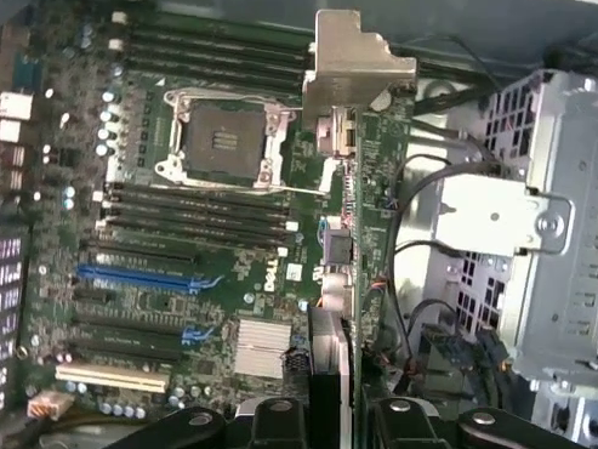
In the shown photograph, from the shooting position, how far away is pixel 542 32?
28.7 cm

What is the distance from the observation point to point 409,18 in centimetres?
30.6

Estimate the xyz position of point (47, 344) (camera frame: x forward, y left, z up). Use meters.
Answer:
(0.388, 0.203, -0.096)

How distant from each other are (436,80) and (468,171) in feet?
0.373

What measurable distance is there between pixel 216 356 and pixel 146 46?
9.81 inches

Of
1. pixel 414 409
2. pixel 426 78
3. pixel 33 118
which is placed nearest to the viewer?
pixel 414 409

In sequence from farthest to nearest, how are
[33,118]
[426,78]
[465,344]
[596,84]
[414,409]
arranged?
[426,78], [33,118], [465,344], [596,84], [414,409]

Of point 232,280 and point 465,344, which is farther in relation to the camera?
point 232,280

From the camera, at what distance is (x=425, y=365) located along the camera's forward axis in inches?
12.67

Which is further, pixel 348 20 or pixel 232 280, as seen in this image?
pixel 232 280

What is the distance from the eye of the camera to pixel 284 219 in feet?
1.244

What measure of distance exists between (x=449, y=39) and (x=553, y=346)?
22.0cm

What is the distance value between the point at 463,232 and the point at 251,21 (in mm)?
223

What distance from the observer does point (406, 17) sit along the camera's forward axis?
0.304 metres

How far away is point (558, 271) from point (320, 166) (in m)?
0.184

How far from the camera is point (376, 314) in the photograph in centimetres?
38.7

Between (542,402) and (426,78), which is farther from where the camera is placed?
(426,78)

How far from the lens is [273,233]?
0.379m

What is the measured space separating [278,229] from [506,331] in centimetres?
18.1

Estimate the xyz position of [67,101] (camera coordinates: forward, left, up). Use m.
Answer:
(0.374, 0.180, 0.096)

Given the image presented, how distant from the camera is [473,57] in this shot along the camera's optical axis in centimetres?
36.1

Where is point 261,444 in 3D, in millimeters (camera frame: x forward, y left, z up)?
(88, 7, -41)

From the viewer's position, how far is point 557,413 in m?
0.303
